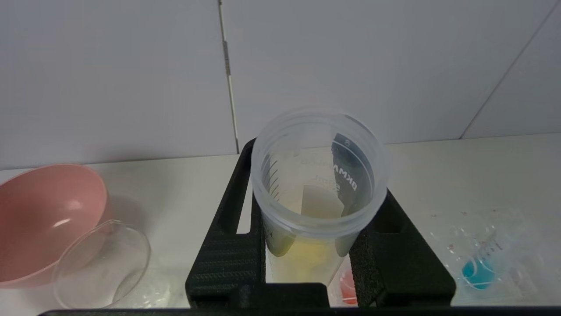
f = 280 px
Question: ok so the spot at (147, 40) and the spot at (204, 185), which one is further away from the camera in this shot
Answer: The spot at (204, 185)

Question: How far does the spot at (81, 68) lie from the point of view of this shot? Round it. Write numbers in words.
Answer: Thirty-three centimetres

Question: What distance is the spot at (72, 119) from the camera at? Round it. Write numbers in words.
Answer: Thirty-nine centimetres

